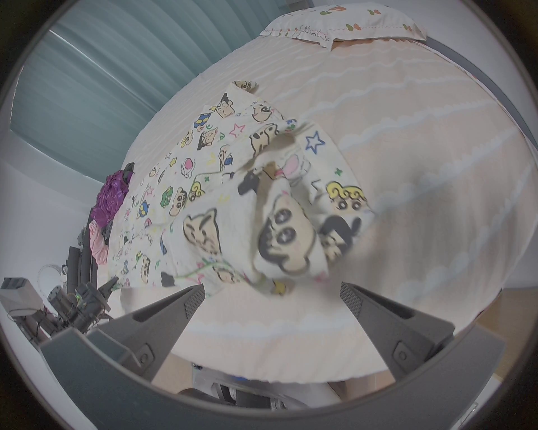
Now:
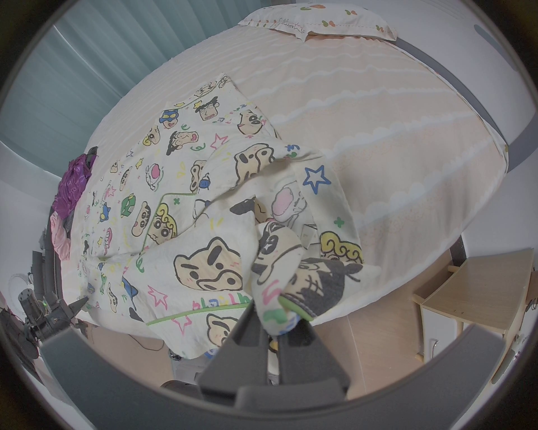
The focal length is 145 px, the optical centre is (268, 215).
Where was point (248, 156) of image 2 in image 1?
moved
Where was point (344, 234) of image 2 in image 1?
moved
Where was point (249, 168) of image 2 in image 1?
moved
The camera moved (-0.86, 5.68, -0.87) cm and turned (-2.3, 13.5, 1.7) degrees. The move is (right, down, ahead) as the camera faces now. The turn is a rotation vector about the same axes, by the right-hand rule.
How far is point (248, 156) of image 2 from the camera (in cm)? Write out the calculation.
Same point in image 1: it moved, so can't triangulate
Estimated depth ~ 12.5 cm
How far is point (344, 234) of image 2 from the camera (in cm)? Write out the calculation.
Same point in image 1: it moved, so can't triangulate
Estimated depth ~ 11.2 cm
